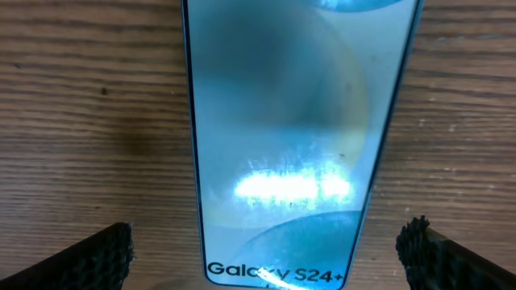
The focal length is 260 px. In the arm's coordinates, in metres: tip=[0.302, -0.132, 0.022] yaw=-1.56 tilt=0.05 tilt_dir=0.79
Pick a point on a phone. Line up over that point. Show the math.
Phone: at (296, 61)
Going straight down, the gripper lands at: (258, 201)
Gap right in the image ≈ 0.013 m
Gap up in the image ≈ 0.060 m
Image right, in the arm's axes = (cos(yaw), sin(yaw)) = (cos(-1.56), sin(-1.56)) = (0.011, -1.000)
Image up, in the arm's axes = (-sin(yaw), cos(yaw)) = (1.000, 0.011)
Move = gap right × image right + gap up × image up = 0.013 × (0.011, -1.000) + 0.060 × (1.000, 0.011) = (0.060, -0.012) m
Goal = tip + move = (0.302, -0.132) + (0.060, -0.012) = (0.362, -0.144) m
Distance to move = √(0.060² + (-0.012)²) = 0.061 m
Lined up already (within 0.02 m)? 0.061 ≥ 0.02, so no
